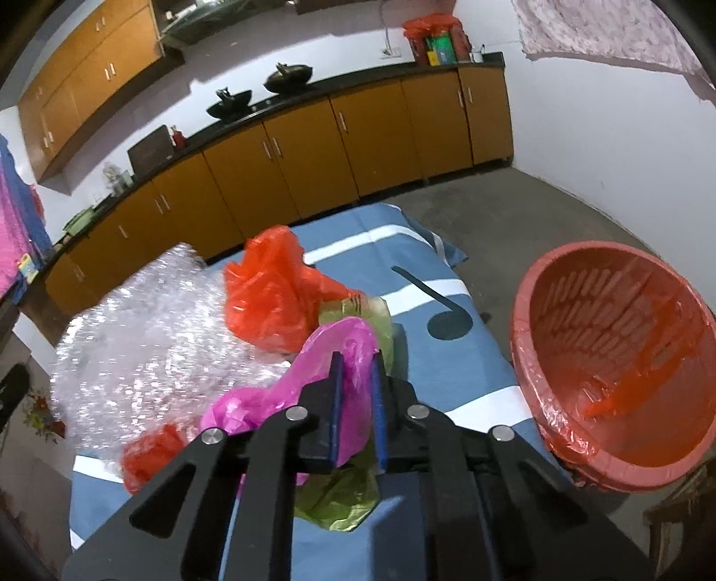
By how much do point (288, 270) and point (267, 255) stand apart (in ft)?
0.060

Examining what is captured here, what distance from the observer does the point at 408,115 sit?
1322 millimetres

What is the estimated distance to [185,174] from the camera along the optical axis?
4.095 ft

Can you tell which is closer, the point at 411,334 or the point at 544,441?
the point at 544,441

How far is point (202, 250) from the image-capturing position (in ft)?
5.110

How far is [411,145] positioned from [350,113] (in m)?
0.411

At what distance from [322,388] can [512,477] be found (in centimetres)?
6.6

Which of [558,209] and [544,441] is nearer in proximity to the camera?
[544,441]

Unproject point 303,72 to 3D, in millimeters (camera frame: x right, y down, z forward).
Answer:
(-317, -1273, 1216)

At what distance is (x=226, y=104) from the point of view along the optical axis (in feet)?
3.927

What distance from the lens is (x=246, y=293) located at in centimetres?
17.6

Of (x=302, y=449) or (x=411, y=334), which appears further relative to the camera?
(x=411, y=334)

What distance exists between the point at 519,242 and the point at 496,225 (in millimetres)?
173

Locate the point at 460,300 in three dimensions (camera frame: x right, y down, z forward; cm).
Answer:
(9.3, 0.9, 23.9)

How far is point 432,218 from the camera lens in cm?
134.2

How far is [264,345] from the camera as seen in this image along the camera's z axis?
0.597 ft

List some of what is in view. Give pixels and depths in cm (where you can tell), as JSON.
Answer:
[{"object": "red basket", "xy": [627, 358]}, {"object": "pink bag", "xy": [322, 371]}, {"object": "green wrapper", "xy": [340, 496], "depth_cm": 12.6}]

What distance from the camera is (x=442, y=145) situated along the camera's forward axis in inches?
57.57
